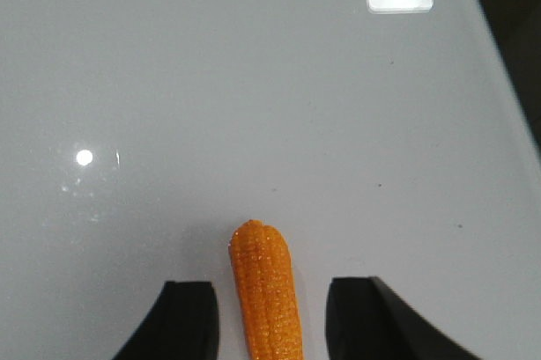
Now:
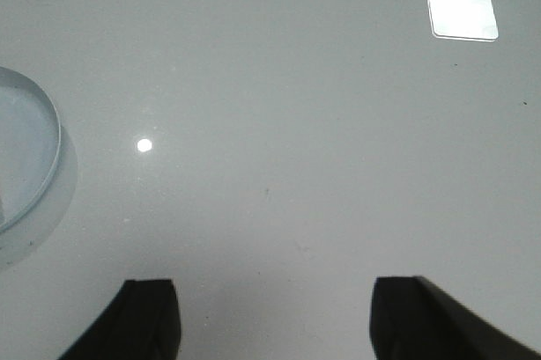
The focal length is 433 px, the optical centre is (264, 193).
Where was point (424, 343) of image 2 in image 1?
on the gripper
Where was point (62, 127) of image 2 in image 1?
out of view
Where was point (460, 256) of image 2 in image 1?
out of view
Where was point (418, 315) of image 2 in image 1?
on the gripper
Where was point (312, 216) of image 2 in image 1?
out of view
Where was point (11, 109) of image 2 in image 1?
out of view
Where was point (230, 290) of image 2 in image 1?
out of view
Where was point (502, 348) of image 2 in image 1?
on the gripper
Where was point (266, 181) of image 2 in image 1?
out of view
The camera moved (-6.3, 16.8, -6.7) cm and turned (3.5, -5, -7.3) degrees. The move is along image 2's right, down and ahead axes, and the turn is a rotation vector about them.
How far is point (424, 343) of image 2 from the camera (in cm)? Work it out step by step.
Match in image 1: it moves with the camera, so can't triangulate
Depth by eye ≈ 8.8 cm
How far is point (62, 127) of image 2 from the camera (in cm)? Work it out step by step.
Match in image 1: out of view, so can't triangulate
Depth by eye ≈ 40.8 cm
